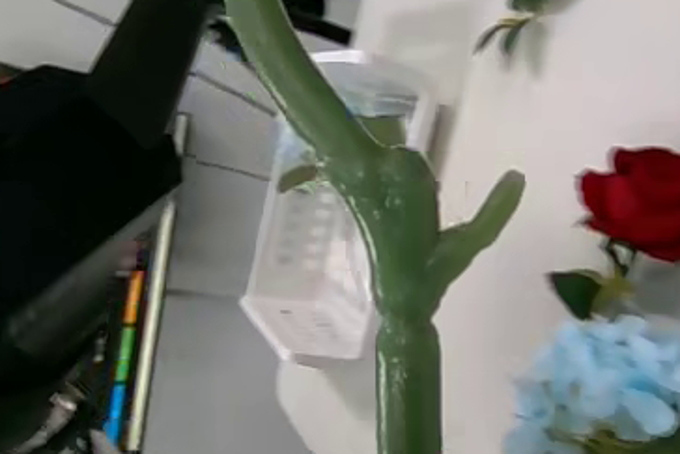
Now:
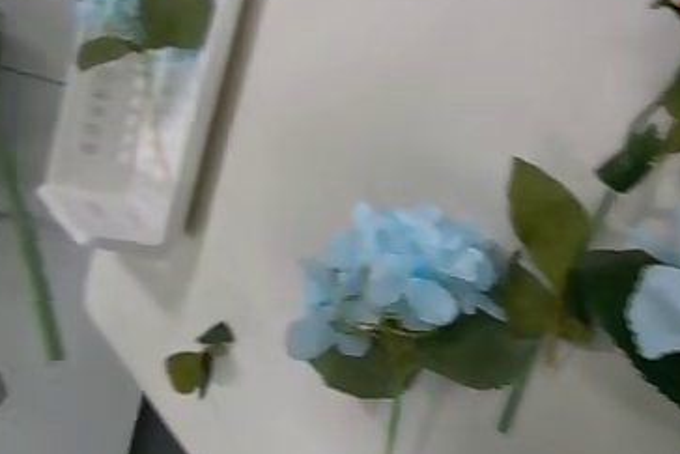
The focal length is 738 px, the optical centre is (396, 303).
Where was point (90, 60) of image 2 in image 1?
[288, 184]
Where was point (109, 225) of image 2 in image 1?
[308, 338]
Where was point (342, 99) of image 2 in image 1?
[541, 236]
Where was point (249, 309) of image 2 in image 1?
[447, 430]
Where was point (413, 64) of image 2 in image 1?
hidden
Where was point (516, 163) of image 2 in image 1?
out of view
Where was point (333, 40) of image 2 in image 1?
[528, 176]
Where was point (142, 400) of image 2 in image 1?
out of view
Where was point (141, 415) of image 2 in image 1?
out of view
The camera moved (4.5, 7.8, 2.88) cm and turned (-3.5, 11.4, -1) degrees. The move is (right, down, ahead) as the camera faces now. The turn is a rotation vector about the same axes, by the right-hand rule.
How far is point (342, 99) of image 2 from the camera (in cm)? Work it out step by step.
Same point in image 1: (541, 236)
Lens distortion: small
Without the rotation = (541, 236) rotated by (3.5, -11.4, 1) degrees = (394, 193)
Shift in y = 193 - 99 = 94 px
Pixels from centre = 193 - 303 = -110 px
Depth = (focal length · move down - pixels from centre · move ahead) / shift = (738 · 7.8 - (-110) · 2.88) / 94 = (5756.4 - (-316.8)) / 94 = 6073.2 / 94 = 64.6 cm
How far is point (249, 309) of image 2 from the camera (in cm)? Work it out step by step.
Same point in image 1: (447, 430)
Lens distortion: small
Without the rotation = (447, 430) rotated by (3.5, -11.4, 1) degrees = (298, 384)
Shift in y = 384 - 309 = 75 px
Pixels from centre = 384 - 303 = 81 px
Depth = (focal length · move down - pixels from centre · move ahead) / shift = (738 · 7.8 - 81 · 2.88) / 75 = (5756.4 - 233.28) / 75 = 5523.12 / 75 = 73.6 cm
